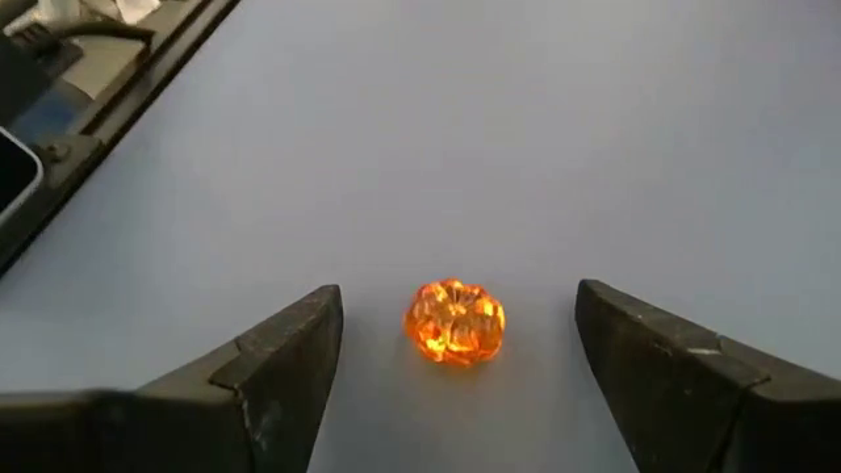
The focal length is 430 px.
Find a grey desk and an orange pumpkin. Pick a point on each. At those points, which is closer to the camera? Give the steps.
Grey desk: pixel (527, 132), depth ≈ 14.7 cm
Orange pumpkin: pixel (455, 319), depth ≈ 10.0 cm
Compare the depths: 10.0 < 14.7
Closer to the camera: orange pumpkin
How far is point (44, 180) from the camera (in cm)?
13.3
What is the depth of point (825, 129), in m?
0.141
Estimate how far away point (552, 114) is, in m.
0.150
